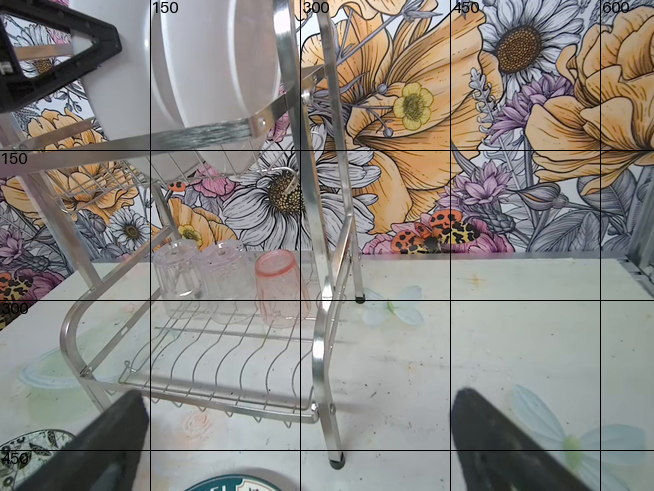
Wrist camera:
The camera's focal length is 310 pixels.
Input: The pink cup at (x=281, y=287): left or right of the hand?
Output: left
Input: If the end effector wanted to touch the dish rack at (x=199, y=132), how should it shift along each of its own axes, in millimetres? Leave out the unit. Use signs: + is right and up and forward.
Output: (-55, 52, 124)
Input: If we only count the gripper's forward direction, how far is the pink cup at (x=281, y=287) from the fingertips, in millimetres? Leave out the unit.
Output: 264
